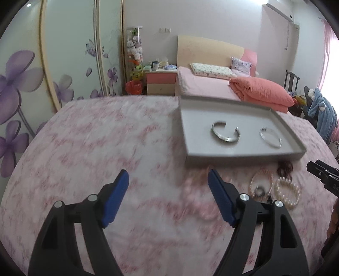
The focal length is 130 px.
Estimate depth: the nightstand at pixel (161,81).
185.6 cm
Looking at this photo, what's the depth of the shallow grey tray at pixel (244,158)?
18.8 cm
What's the camera depth reading for the spot at (63,90)?
69.7 cm
What distance is the open silver cuff at pixel (225,131) from the camera at?
28.0 cm
